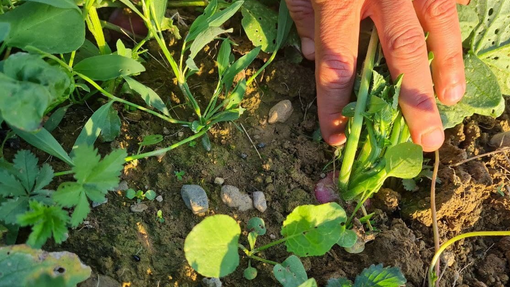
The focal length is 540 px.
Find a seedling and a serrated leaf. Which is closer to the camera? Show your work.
Seedling: at (295, 233), depth ≈ 24.2 cm
Serrated leaf: at (475, 94), depth ≈ 30.7 cm
Depths: 24.2 < 30.7
Closer: seedling
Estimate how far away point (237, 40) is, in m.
0.32
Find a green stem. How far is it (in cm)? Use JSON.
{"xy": [358, 113], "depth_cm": 27.6}
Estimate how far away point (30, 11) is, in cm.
23.3
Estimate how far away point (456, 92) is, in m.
0.30
